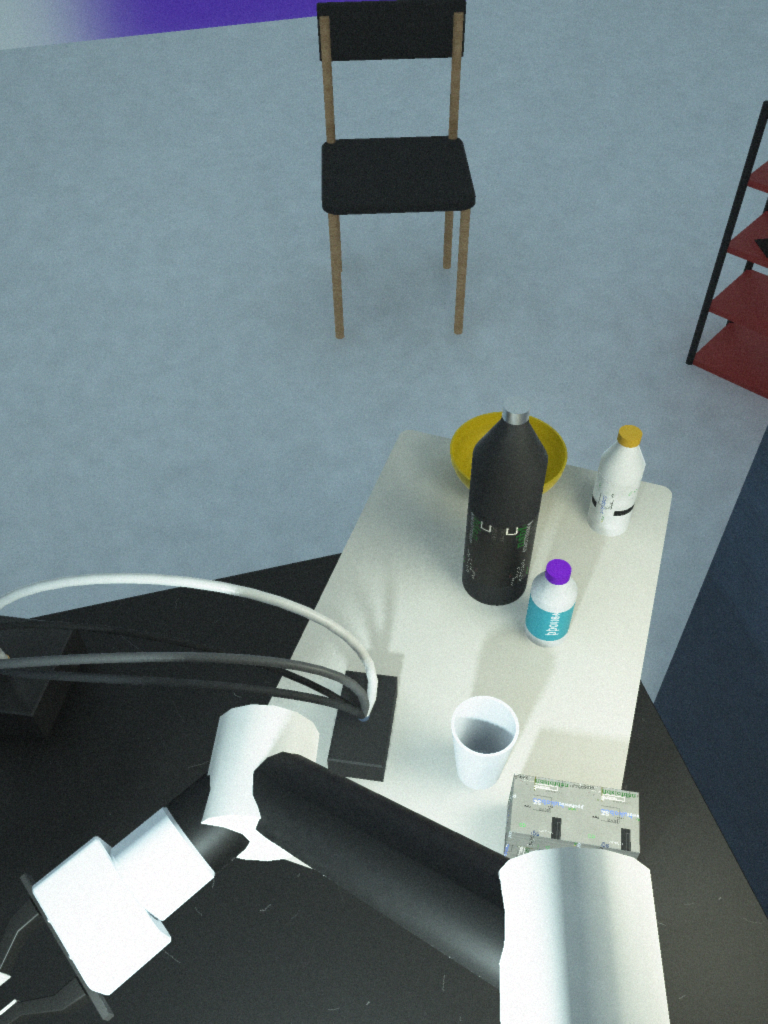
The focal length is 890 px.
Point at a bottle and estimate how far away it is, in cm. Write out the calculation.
Location: (503, 507)
Opposite edges: (469, 495), (539, 506)
Span in pixels = √((539 - 469)² + (506 - 495)²) = 71 px
Physical span ≈ 8.4 cm
Depth = focal length × physical span / span in pixels = 890 × 8.4 / 71 = 105.3 cm
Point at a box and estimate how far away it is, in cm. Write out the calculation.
Location: (570, 817)
Opposite edges: (507, 815), (638, 826)
Span in pixels = √((638 - 507)² + (826 - 815)²) = 131 px
Physical span ≈ 13.1 cm
Depth = focal length × physical span / span in pixels = 890 × 13.1 / 131 = 89.0 cm
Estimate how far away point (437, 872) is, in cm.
55.4
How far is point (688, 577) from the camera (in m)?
2.187
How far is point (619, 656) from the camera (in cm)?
113.0
